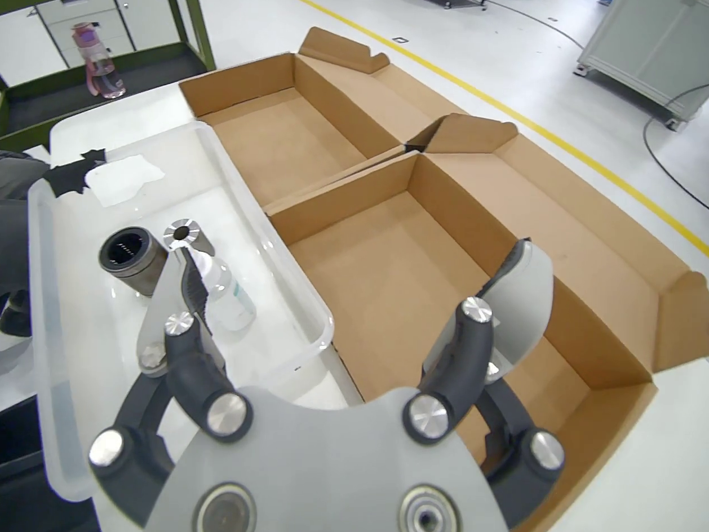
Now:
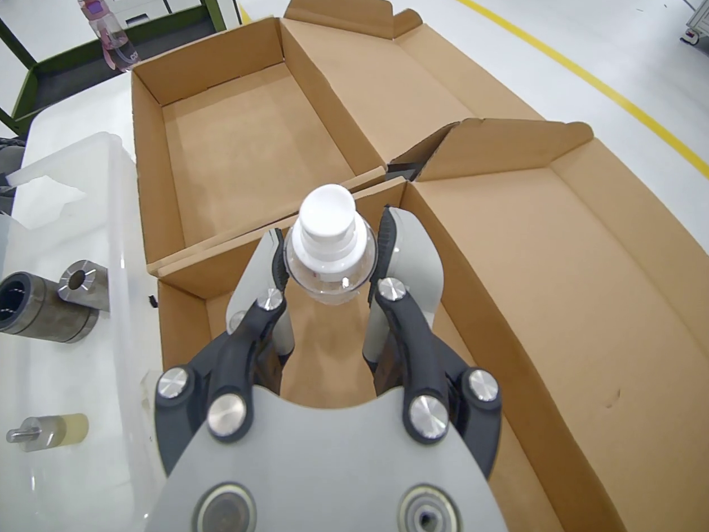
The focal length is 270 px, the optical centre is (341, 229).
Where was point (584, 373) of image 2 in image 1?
[540, 243]
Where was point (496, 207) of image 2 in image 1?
[470, 168]
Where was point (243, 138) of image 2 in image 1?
[276, 140]
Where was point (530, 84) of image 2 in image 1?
hidden
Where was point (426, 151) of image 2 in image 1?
[427, 136]
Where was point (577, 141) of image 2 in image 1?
[510, 135]
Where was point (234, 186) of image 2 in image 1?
[279, 172]
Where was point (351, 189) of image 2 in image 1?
[382, 160]
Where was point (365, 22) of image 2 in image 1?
[353, 60]
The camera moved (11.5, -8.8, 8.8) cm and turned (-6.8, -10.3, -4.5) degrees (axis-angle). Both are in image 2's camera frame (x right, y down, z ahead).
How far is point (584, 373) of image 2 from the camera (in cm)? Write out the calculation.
In image 1: (540, 243)
Lens distortion: too large to triangulate
Depth ≈ 15.8 cm
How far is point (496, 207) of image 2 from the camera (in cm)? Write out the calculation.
In image 1: (470, 168)
Lens distortion: small
Corrected for the turn = (470, 168) rotated by (6.8, 10.3, 4.5) degrees = (549, 138)
Parallax in y = 138 − 207 = -69 px
Pixels from centre = 138 − 229 = -91 px
Depth = (focal length × move down − pixels from centre × move ahead) ÷ parallax = (270 × (-8.8) − (-91) × 8.8) ÷ (-69) = (-2376 − (-800.8)) ÷ (-69) = -1575.2 ÷ (-69) = 22.8 cm
